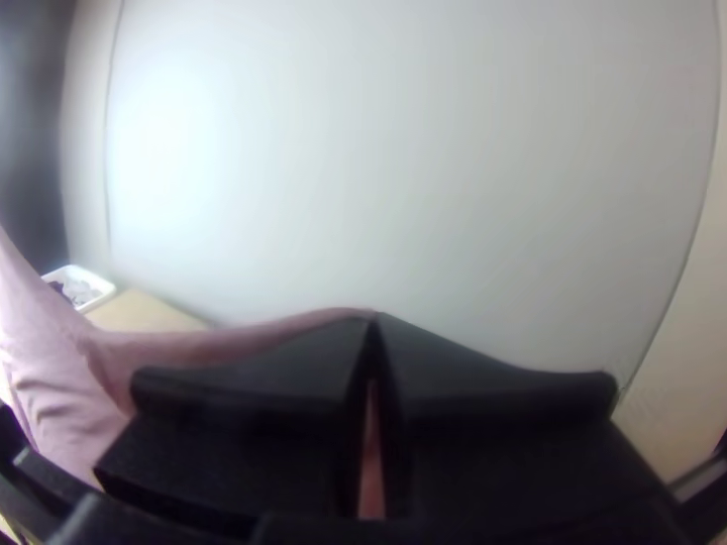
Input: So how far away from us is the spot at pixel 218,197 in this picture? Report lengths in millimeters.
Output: around 870mm
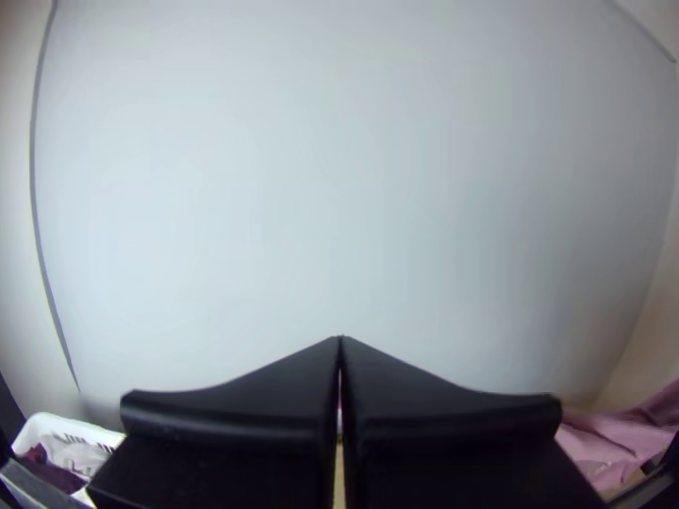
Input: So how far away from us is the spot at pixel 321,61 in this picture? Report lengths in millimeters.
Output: around 527mm
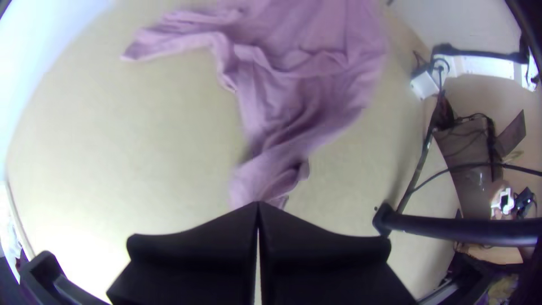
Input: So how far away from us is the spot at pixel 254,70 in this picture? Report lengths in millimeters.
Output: around 264mm
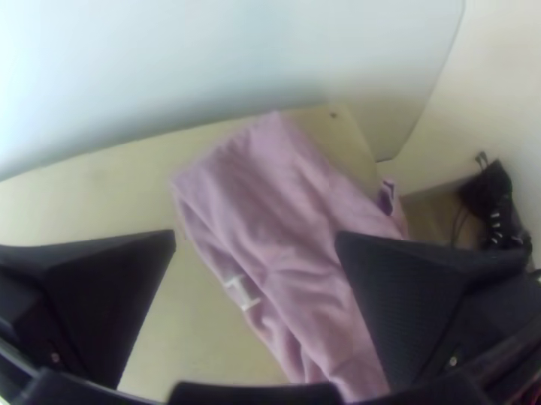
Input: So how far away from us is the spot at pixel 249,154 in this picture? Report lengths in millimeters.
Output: around 243mm
